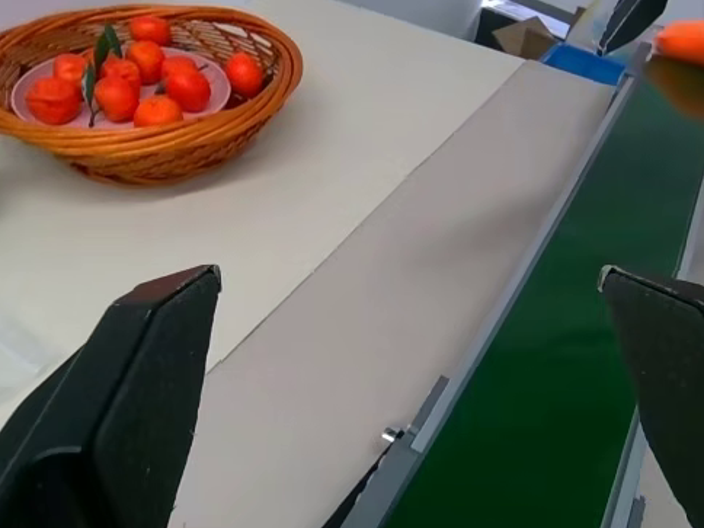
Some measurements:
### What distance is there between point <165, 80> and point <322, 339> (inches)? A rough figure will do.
11 in

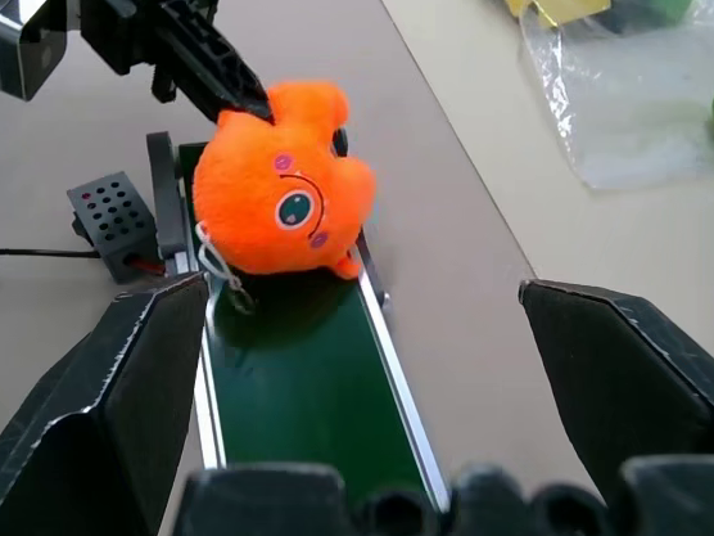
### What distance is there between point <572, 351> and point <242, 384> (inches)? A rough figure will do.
6 in

